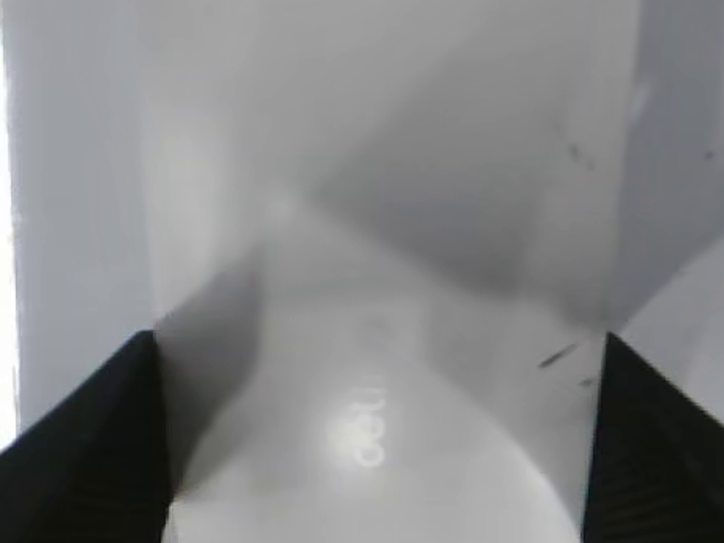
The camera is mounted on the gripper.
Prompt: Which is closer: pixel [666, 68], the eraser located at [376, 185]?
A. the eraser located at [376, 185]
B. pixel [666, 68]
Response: A

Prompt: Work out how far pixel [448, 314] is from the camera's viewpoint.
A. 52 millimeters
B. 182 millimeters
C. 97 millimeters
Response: C

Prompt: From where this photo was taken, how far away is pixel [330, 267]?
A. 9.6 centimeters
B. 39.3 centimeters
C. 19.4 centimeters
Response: A

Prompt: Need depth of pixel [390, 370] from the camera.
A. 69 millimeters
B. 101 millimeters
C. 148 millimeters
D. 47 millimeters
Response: B

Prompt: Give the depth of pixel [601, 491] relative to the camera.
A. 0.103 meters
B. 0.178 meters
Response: A

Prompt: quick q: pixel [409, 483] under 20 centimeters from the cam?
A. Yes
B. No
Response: A

